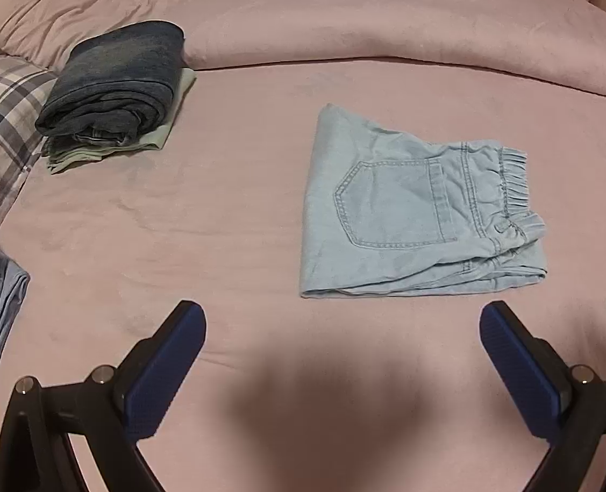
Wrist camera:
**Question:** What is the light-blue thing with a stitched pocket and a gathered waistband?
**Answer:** It's a folded pair of denim bottoms, such as jeans or shorts.

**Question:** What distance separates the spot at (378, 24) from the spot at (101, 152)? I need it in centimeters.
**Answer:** ~46.0 centimeters

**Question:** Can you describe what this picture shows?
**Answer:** A robot gripper's two dark fingers reach over a pink fabric surface where a pair of light-blue denim bottoms lies folded, with a stack of folded clothes and some plaid fabric off to the left.

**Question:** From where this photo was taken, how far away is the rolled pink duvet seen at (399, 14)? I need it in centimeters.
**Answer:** Close to 41.7 centimeters.

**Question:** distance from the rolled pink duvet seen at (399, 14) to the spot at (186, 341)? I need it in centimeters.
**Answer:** The distance is about 53.8 centimeters.

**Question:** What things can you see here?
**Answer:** Folded light-blue denim, a stack of folded clothes, plaid fabric, pink bedding, gripper fingers

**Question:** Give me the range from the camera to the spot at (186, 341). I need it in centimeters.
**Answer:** Looks like 10.3 centimeters.

